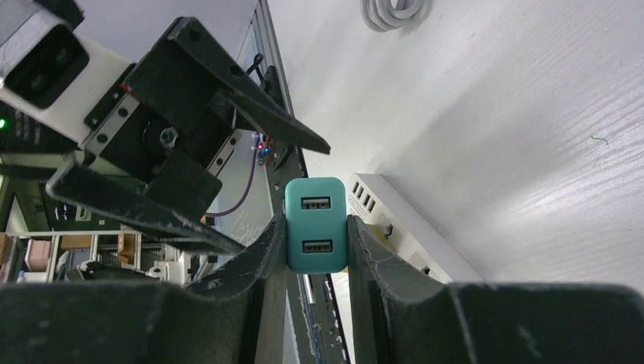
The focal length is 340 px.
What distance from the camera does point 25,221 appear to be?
349.1cm

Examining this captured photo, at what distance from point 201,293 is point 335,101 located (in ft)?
1.281

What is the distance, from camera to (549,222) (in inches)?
8.12

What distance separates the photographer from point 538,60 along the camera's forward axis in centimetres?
21.7

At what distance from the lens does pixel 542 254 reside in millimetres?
209

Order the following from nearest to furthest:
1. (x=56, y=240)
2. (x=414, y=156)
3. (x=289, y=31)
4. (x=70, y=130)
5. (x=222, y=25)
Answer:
(x=70, y=130)
(x=414, y=156)
(x=289, y=31)
(x=222, y=25)
(x=56, y=240)

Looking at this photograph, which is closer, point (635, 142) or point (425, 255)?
point (635, 142)

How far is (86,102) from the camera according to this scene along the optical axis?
19.8 centimetres

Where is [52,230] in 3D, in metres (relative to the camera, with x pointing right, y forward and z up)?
(-2.912, 3.588, -0.523)

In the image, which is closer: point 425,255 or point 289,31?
point 425,255

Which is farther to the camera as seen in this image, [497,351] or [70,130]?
[70,130]

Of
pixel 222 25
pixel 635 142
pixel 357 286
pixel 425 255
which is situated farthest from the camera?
pixel 222 25

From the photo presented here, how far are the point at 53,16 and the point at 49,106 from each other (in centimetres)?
5.2

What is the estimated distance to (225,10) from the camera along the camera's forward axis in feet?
2.403

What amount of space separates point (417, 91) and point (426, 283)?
10.44 inches

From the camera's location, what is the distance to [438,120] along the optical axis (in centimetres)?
28.7

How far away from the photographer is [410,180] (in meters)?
0.310

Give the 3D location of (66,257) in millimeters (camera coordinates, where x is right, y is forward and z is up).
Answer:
(-2653, 3446, -784)

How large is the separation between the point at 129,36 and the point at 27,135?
61.6 centimetres

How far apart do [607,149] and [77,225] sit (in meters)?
4.572

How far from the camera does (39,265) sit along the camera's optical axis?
335.0cm

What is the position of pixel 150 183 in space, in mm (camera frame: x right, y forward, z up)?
(-115, 224, -1)

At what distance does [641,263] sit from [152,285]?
8.94 inches
